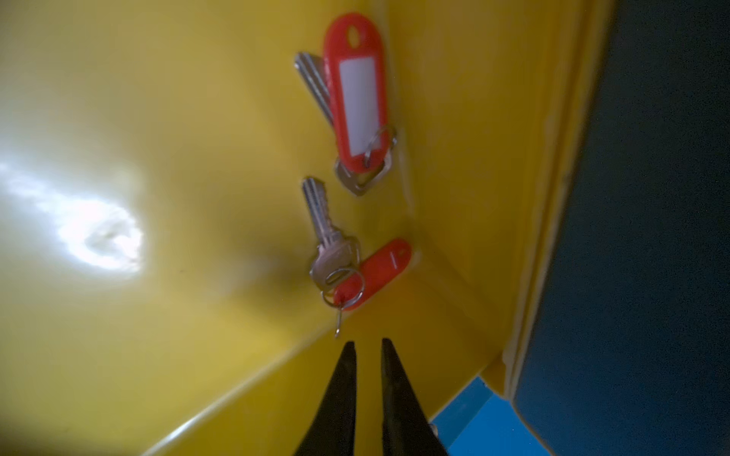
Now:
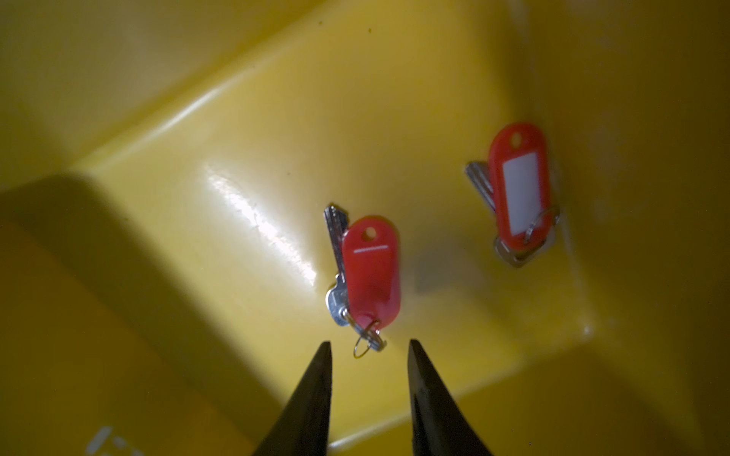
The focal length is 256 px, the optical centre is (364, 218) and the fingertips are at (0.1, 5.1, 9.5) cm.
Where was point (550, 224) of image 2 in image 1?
[388, 146]
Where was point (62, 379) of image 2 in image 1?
out of view
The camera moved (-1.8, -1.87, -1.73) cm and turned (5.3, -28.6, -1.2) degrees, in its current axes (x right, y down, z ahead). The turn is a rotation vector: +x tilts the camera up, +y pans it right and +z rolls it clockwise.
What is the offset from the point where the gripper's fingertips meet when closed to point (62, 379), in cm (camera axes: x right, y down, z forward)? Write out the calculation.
Match in image 1: out of view, so can't triangulate
Depth ≈ 8.8 cm
Right of the camera ≈ -10.4 cm
Down from the camera ≈ 5.2 cm
From the fingertips = (right, down, depth) - fingertips = (-10.4, 5.2, 8.8) - (0.1, 5.1, 9.5) = (-10.5, 0.1, -0.7) cm
Between the fingers? no
